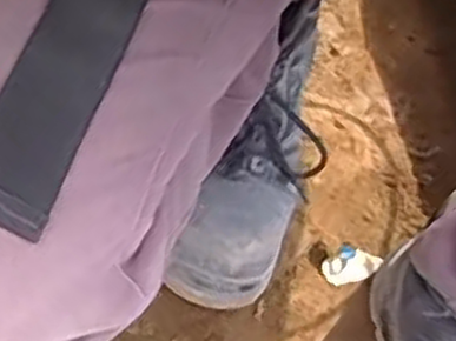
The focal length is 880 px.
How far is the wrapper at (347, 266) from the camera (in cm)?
65.5
